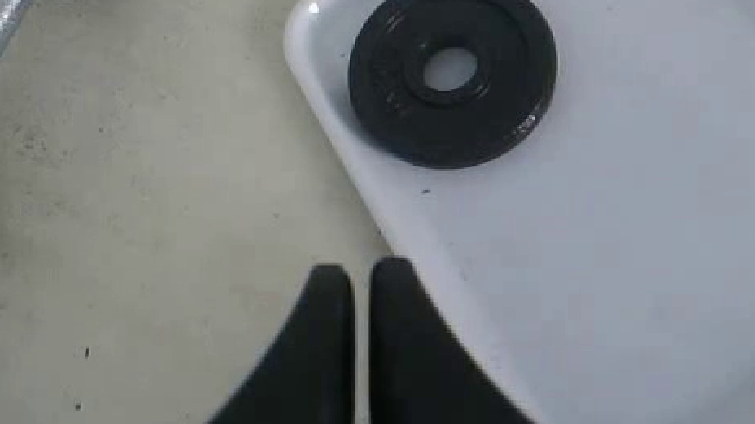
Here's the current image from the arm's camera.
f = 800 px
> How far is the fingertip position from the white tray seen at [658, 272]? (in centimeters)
22.2
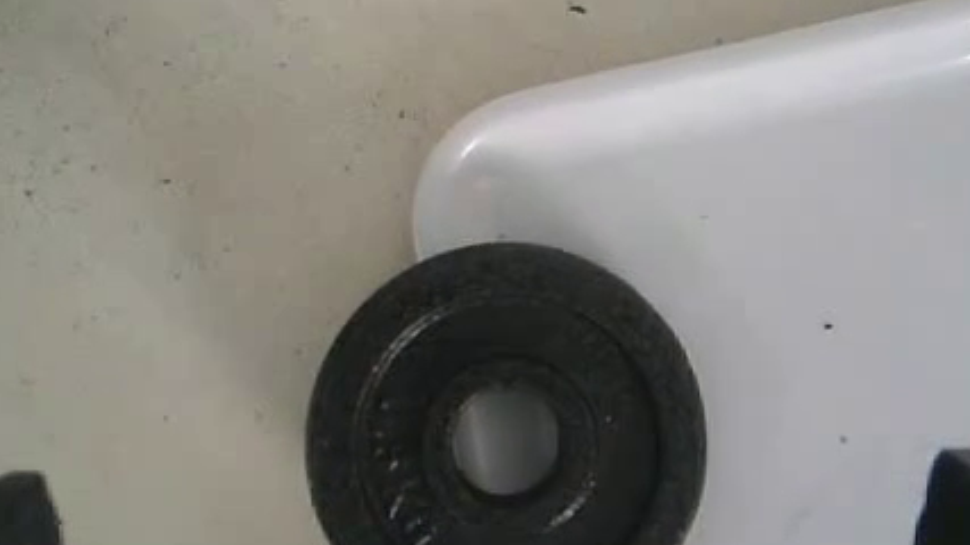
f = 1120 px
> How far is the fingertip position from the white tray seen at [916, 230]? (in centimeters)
17.9
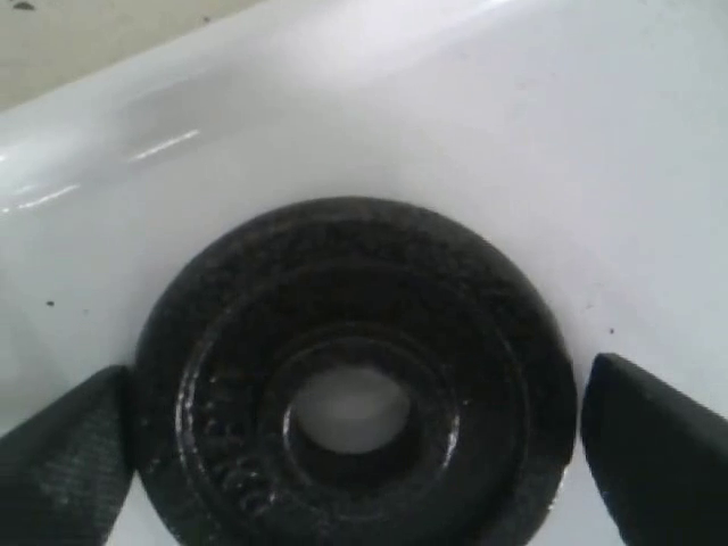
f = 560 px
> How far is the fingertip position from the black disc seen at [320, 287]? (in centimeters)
3.3
